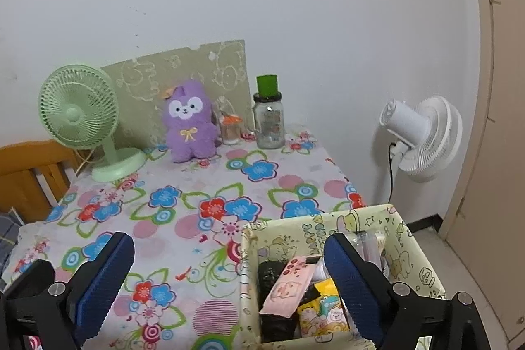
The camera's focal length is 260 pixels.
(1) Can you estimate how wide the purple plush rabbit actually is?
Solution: Approx. 5.1 inches.
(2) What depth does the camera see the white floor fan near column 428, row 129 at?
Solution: Approx. 23.2 inches.
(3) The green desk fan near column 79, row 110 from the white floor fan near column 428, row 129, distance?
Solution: Approx. 37.2 inches.
